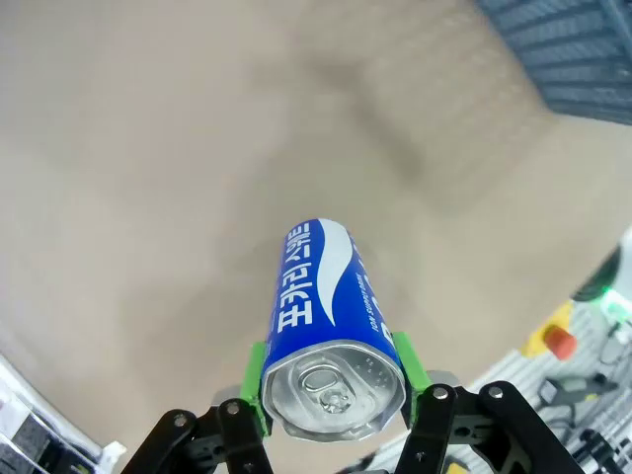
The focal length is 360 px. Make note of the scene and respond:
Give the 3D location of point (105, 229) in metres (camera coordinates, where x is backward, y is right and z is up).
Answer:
(-0.243, -0.162, 0.010)

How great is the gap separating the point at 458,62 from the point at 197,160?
206mm

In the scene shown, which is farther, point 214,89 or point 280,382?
point 214,89

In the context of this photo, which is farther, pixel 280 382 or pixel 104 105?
pixel 104 105

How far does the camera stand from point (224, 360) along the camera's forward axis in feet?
0.929

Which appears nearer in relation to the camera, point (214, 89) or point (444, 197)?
point (214, 89)

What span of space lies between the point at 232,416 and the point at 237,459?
1.7 cm

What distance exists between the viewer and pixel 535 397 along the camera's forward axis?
513mm

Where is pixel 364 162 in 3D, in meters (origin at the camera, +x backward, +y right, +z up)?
(-0.248, 0.034, 0.057)

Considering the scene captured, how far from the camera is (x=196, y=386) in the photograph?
289 millimetres

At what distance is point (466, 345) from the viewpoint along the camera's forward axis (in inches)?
11.86

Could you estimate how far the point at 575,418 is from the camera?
1.787 feet

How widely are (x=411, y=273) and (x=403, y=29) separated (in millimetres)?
186

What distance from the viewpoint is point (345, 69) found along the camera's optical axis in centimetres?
22.8

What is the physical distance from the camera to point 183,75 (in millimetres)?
219

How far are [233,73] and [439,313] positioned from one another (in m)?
0.247

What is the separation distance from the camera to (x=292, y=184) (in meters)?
0.248
